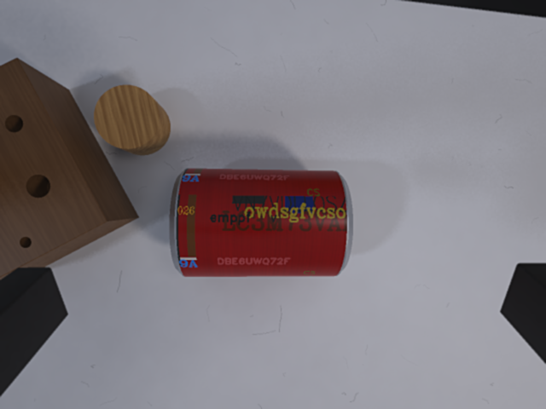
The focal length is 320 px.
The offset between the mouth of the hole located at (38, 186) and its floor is 0.02 metres.
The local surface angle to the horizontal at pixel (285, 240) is 14 degrees.
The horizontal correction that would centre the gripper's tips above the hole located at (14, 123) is 0.17 metres.
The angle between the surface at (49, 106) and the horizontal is 90 degrees.
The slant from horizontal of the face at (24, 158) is 0 degrees.
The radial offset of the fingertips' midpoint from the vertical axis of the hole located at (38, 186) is 0.14 metres.
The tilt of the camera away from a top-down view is 4 degrees.
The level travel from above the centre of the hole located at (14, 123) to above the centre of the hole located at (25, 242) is 0.07 metres.
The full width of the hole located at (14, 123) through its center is 0.01 metres.
